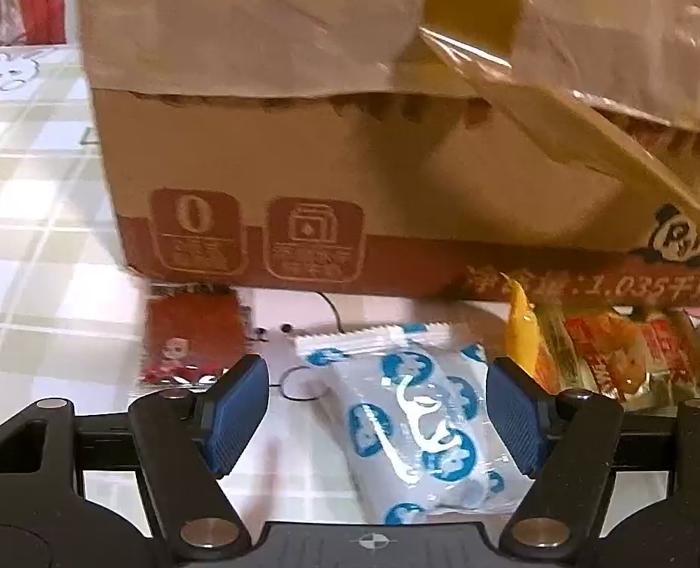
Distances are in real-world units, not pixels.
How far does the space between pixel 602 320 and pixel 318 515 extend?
0.486 feet

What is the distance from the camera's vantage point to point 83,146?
0.29 meters

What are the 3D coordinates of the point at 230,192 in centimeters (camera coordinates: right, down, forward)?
(-4.2, -3.2, 19.4)

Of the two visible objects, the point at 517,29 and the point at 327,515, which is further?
the point at 327,515

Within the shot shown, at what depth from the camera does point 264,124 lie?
0.17 m

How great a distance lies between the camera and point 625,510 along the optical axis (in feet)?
0.55

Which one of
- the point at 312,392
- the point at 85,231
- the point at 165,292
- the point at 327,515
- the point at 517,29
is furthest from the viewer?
the point at 85,231

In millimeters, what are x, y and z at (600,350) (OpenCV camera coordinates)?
(106, 30, 222)

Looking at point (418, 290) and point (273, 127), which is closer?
point (273, 127)

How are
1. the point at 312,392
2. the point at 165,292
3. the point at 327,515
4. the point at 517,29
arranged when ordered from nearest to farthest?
the point at 517,29
the point at 327,515
the point at 312,392
the point at 165,292

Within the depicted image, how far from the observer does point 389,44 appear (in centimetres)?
14.8

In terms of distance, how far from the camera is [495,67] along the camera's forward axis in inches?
5.99

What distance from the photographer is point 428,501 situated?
151 mm

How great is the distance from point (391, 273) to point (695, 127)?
0.13 m

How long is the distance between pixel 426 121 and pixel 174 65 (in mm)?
81

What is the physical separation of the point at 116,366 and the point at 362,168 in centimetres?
11.9

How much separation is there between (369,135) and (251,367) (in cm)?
8.8

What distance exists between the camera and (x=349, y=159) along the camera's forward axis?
0.18 metres

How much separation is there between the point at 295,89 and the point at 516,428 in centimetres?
11.2

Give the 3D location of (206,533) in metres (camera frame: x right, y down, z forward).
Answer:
(-0.018, 0.031, 0.063)

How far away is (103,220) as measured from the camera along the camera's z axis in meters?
0.26

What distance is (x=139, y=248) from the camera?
215 millimetres

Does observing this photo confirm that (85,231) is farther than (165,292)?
Yes
